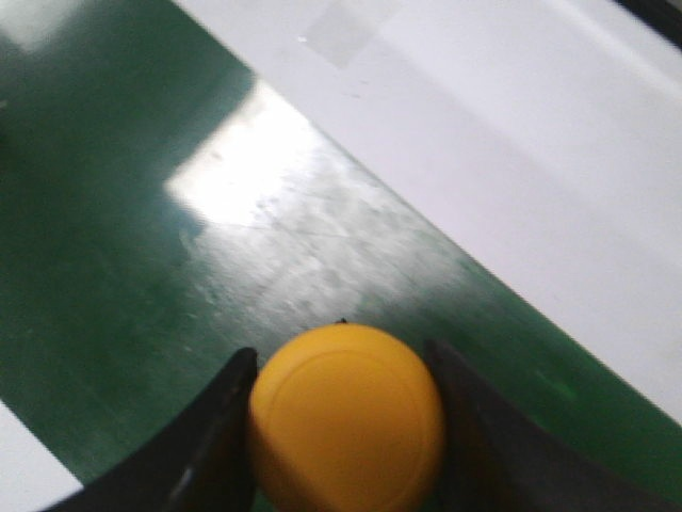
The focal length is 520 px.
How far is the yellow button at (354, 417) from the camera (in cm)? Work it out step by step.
Physical span ≈ 3.5 cm
Edge pixels: (249, 417), (443, 417)
Span in the image = 443 − 249 = 194 px
Distance from the camera = focal length × physical span ÷ span in the image = 520 × 3.5 ÷ 194 = 9.4 cm
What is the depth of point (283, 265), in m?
0.192
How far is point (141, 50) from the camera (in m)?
0.210
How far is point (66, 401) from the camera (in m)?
0.188
